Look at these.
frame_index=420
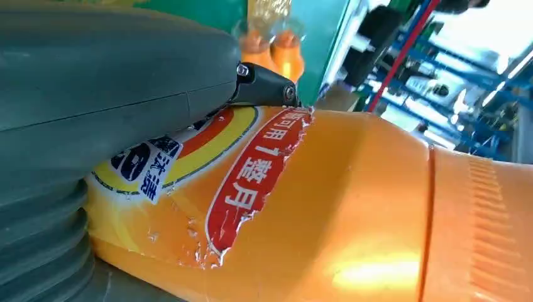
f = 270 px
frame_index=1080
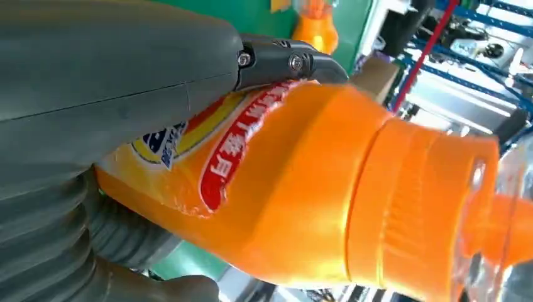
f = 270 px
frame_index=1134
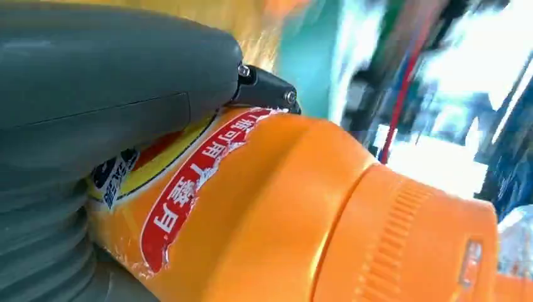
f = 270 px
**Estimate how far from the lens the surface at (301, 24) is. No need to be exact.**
587 millimeters.

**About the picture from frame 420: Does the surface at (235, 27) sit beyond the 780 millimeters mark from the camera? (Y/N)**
N.

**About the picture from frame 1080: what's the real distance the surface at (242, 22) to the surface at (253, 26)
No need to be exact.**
29 millimeters.

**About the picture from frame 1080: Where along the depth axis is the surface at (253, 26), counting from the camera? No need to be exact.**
398 millimeters.

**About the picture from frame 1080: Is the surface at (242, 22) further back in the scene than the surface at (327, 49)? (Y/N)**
N.

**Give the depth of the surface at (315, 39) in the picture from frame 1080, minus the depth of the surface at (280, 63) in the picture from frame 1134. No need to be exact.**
-120 millimeters.

